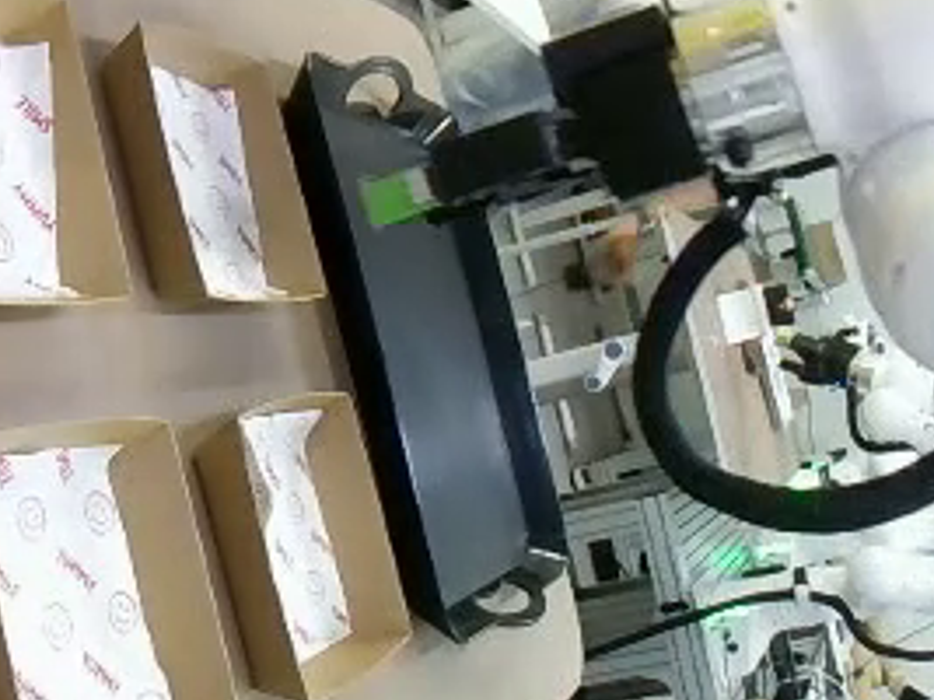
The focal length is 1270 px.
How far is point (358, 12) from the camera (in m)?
0.922
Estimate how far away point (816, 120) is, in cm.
54.0
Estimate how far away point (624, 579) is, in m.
2.378
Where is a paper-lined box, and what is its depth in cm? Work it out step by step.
Location: (271, 505)
Opposite edges: (265, 403), (342, 687)
Size in the image = √((342 - 265)² + (687 - 403)²) = 294 px
Real size ≈ 15.2 cm
Depth = focal length · real size / size in the image = 1270 · 15.2 / 294 = 65.7 cm
